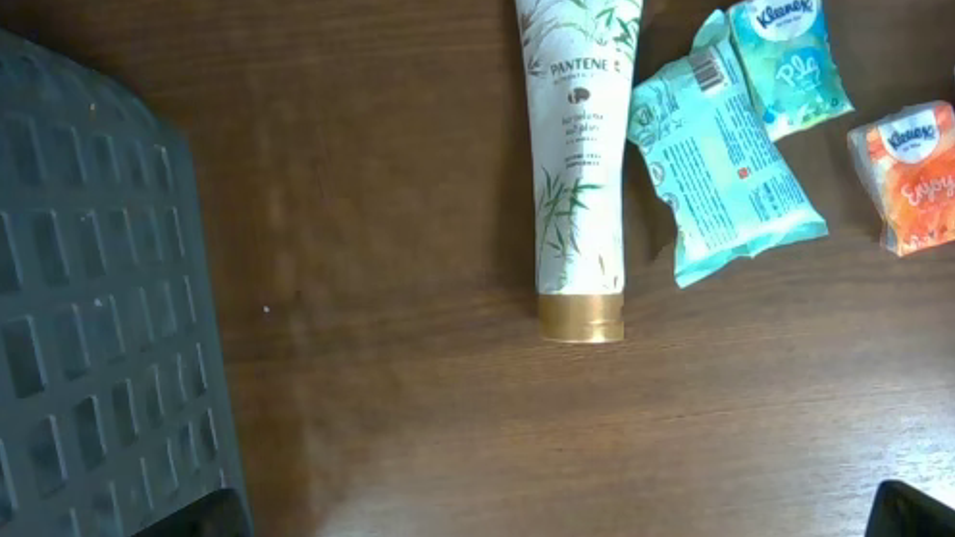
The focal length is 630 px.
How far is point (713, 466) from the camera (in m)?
0.39
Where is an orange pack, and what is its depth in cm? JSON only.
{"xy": [905, 147], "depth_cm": 33.7}
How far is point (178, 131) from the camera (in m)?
0.35
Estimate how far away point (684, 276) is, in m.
0.35
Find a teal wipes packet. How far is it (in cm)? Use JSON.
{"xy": [726, 185], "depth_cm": 32.8}
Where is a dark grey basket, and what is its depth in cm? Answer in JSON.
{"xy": [89, 414], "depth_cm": 24.2}
